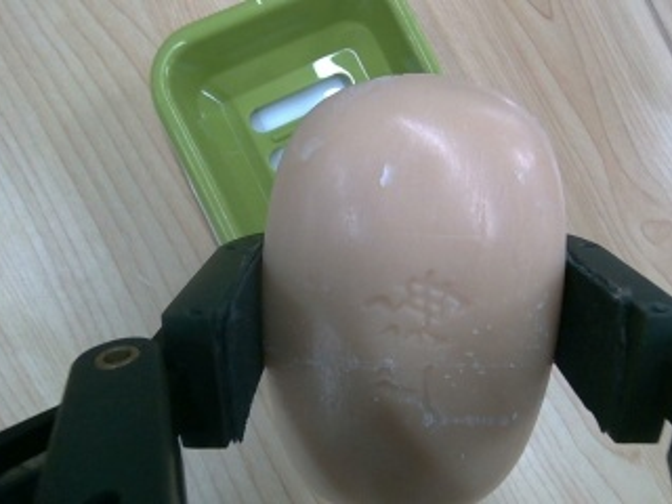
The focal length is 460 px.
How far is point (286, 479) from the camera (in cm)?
17.7
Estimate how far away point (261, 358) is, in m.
0.089
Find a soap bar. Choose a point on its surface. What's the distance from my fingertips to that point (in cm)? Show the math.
Where the fingertips would meet: at (415, 278), depth ~ 11.2 cm
Soap bar: at (414, 250), depth ~ 7.5 cm
Forward = object depth - fingertip depth = 7.5 - 11.2 = -3.7 cm
Right of the fingertips ~ -0.3 cm
Down from the fingertips ~ -0.7 cm
Distance = sqrt(forward**2 + right**2 + down**2) = sqrt((-3.7)**2 + (-0.3)**2 + (-0.7)**2) = 3.8 cm
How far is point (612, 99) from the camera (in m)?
0.201
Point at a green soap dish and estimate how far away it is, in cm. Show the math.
Pixel: (267, 57)
Edges: (176, 152), (418, 31)
Span in the image = sqrt((418 - 176)**2 + (152 - 31)**2) = 271 px
Physical span ~ 9.2 cm
Depth = focal length * physical span / span in the image = 460 * 9.2 / 271 = 15.6 cm
